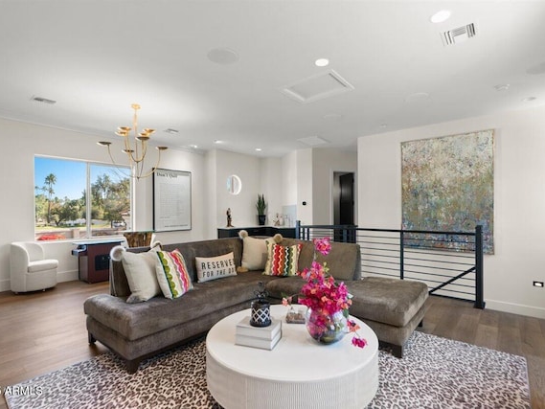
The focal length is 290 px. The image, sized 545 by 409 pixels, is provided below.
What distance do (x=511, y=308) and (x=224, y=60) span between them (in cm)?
467

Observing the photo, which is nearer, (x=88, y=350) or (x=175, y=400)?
(x=175, y=400)

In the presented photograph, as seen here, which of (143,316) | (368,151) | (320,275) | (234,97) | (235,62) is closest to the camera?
(320,275)

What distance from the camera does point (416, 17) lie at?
2.03m

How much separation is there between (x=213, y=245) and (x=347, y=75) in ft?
8.28

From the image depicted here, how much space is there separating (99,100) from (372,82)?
332 cm

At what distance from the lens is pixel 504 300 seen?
3.88 metres

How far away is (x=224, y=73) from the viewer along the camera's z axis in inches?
116

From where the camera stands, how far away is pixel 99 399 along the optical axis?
1962mm

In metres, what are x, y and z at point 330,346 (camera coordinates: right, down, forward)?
(0.37, 0.90, 1.82)

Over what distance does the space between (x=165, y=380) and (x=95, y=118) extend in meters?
4.00

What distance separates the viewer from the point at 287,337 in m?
1.96

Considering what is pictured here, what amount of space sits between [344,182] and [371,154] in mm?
2349

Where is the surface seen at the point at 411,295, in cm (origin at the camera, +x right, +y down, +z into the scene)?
(132, 86, 270)

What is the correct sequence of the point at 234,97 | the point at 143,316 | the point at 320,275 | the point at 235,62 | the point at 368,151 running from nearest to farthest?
the point at 320,275, the point at 143,316, the point at 235,62, the point at 234,97, the point at 368,151

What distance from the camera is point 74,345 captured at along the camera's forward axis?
2.76 m

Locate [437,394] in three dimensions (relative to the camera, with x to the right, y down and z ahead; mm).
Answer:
(1145, 1315, 1975)

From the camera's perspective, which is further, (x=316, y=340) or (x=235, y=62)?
(x=235, y=62)

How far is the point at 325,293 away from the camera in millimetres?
1748

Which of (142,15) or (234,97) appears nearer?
(142,15)

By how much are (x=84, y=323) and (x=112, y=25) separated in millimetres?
3042

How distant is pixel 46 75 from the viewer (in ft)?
10.0

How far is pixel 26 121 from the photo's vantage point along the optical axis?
15.3ft
